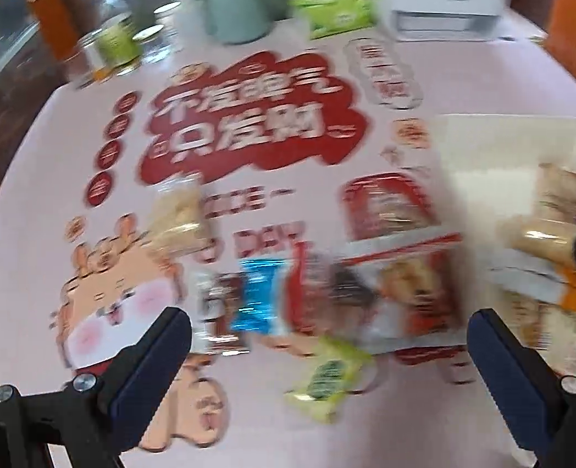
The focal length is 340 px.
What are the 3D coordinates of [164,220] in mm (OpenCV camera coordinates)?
(-132, -13, 342)

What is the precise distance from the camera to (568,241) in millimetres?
227

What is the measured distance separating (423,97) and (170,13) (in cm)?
48.6

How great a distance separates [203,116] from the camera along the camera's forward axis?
0.466 m

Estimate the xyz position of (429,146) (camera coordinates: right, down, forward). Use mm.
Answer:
(173, -108, 380)

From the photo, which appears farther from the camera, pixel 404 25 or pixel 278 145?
pixel 404 25

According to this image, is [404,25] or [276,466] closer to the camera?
[276,466]

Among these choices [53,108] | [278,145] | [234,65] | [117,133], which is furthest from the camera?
[53,108]

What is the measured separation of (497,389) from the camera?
7.9cm

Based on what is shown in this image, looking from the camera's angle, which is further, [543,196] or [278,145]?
[278,145]

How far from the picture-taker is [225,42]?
57.2 cm

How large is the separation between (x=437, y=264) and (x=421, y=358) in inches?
3.50

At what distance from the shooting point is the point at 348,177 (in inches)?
14.63

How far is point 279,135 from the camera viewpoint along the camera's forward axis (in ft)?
1.380

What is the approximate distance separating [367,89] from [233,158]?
0.220 m

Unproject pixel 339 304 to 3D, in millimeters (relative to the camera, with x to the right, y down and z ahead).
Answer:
(46, 64, 298)

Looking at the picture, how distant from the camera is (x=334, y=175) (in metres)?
0.375

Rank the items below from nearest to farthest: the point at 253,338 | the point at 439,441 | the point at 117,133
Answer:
the point at 439,441, the point at 253,338, the point at 117,133

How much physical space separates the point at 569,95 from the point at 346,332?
1.851 feet

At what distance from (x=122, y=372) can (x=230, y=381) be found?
22.0cm

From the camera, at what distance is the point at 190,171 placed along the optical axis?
1.348ft

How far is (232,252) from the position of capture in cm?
34.3

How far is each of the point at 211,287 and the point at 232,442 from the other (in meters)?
0.146
